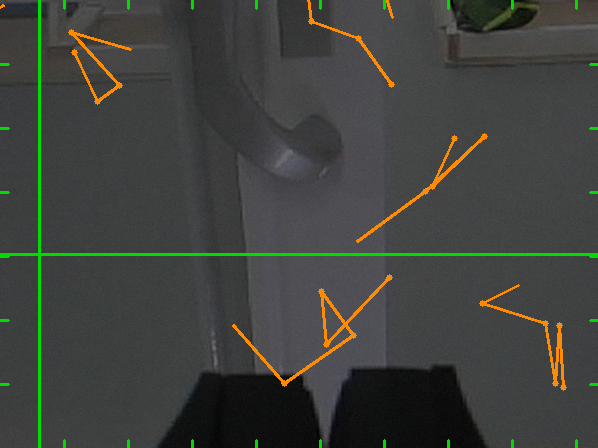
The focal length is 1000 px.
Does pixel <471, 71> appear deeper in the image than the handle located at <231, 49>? Yes
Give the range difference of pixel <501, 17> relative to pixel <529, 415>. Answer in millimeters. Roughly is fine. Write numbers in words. One thousand two hundred two millimetres
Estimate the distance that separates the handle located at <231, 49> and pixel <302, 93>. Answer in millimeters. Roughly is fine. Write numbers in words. Sixty-one millimetres
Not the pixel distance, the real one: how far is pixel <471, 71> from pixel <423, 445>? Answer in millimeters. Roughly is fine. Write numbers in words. Two thousand six hundred seventy-six millimetres
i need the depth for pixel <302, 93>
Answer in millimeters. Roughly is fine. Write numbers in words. Five hundred two millimetres
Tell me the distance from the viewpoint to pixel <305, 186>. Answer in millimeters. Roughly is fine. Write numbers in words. Five hundred twenty-four millimetres
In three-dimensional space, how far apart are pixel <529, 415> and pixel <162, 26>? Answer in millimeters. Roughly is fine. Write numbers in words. One thousand one hundred forty-three millimetres
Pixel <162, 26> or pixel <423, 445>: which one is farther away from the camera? Pixel <162, 26>
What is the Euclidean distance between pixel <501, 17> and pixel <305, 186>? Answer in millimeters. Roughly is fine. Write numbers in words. Two thousand two hundred ninety-six millimetres
